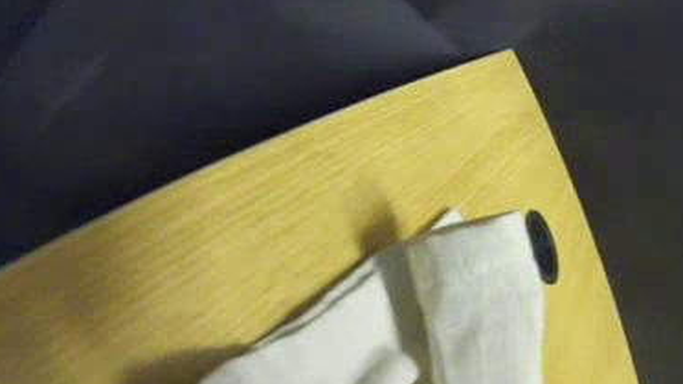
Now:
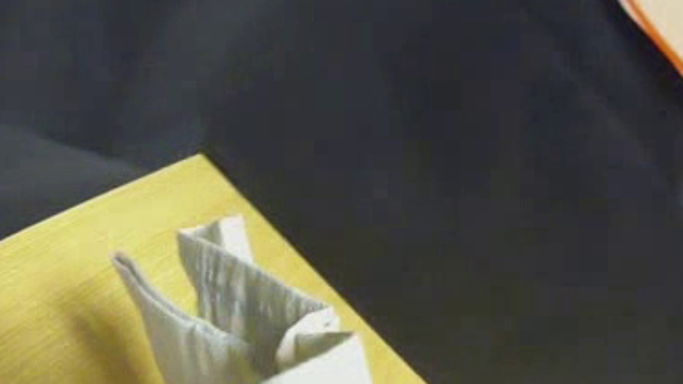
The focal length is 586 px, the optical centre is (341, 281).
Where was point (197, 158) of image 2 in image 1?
[509, 55]
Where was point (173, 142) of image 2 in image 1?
[501, 32]
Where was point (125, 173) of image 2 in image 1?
[434, 46]
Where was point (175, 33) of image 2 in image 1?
out of view
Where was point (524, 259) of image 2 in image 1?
out of view
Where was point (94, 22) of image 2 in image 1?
out of view
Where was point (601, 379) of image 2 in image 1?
out of view
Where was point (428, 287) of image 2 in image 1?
out of view
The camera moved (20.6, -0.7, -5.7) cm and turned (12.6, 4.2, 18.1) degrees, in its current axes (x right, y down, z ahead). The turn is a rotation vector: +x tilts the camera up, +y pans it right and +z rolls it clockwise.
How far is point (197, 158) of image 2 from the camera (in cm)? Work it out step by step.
Match in image 1: (509, 55)
Lens distortion: too large to triangulate
Depth by eye: about 57.3 cm
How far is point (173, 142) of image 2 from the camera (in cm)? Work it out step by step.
Match in image 1: (501, 32)
Lens distortion: too large to triangulate
Depth by eye: about 54.7 cm
